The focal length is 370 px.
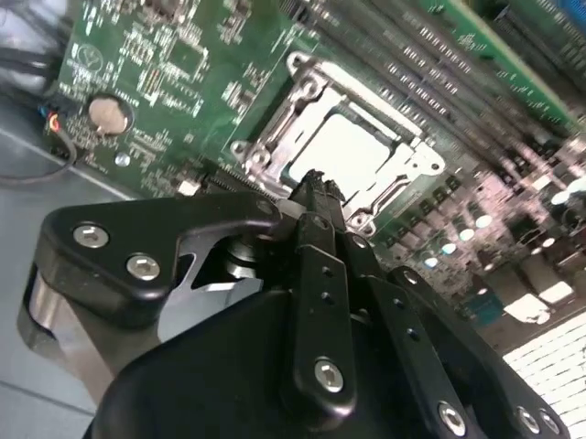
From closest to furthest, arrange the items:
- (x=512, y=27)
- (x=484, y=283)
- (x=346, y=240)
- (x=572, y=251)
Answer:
(x=346, y=240)
(x=512, y=27)
(x=572, y=251)
(x=484, y=283)

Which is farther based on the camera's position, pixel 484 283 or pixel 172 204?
pixel 484 283

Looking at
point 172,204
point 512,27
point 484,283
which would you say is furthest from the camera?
point 484,283

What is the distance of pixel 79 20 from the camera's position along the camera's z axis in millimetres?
169

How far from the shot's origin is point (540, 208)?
0.212 metres

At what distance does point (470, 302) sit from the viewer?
259 mm

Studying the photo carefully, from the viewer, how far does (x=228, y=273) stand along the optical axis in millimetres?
108

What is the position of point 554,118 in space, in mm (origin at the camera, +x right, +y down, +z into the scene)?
(130, -49, 177)

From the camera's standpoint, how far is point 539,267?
0.222 m

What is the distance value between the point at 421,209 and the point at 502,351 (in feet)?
0.366

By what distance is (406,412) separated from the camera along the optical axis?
6.6 centimetres

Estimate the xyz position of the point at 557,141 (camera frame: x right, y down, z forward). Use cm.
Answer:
(13.6, -3.9, 18.4)

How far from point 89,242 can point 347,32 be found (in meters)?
0.144

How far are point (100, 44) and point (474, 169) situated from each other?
20.5cm

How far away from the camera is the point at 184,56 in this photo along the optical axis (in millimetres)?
175

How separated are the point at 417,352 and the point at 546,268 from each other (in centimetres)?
19.1

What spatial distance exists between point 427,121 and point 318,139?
0.056 m

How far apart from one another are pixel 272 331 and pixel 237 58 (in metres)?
0.143

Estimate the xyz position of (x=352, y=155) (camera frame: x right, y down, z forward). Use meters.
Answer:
(0.033, -0.033, 0.192)

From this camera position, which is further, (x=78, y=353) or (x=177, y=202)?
(x=177, y=202)

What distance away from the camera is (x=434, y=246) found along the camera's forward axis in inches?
9.15

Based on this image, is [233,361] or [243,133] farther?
[243,133]

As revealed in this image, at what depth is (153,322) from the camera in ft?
0.234
